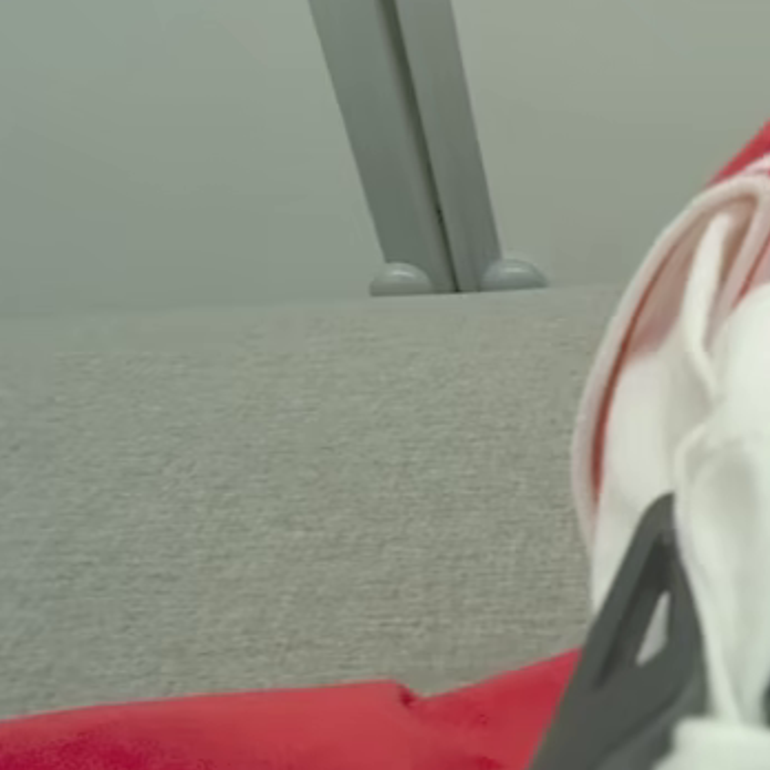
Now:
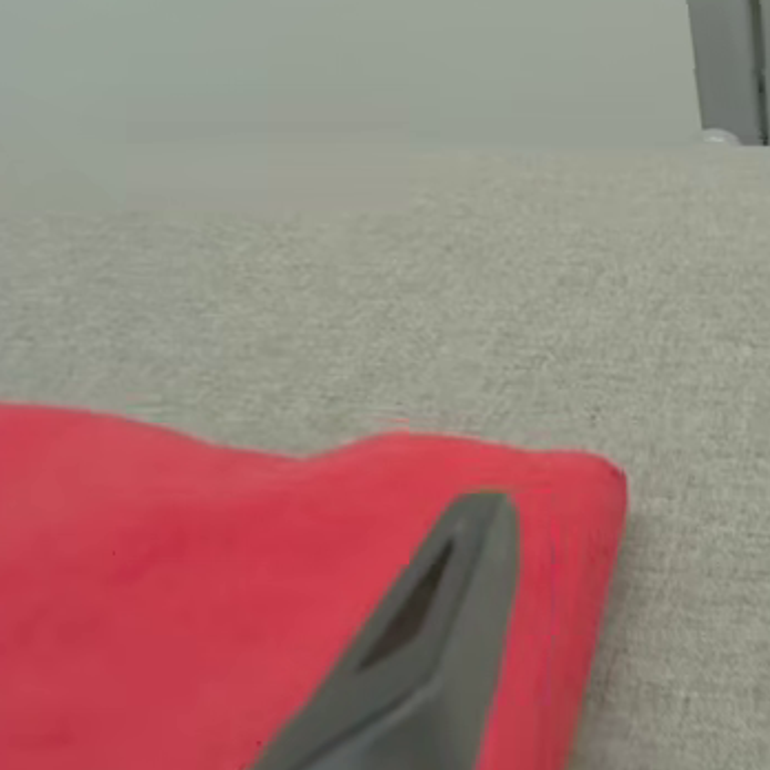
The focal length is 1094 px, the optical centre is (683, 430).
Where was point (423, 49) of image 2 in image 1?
[83, 209]
